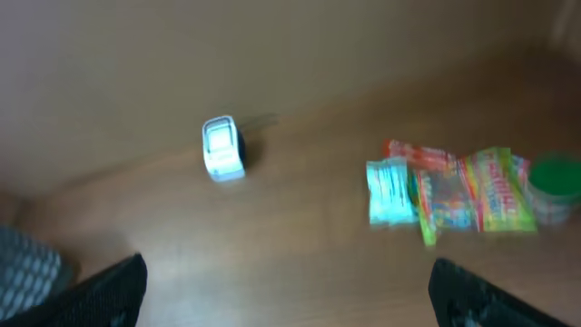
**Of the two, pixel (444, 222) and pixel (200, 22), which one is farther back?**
That would be pixel (200, 22).

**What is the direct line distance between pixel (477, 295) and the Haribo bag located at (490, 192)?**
~53.6 cm

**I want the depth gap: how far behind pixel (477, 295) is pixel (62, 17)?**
Looks like 49.5 cm.

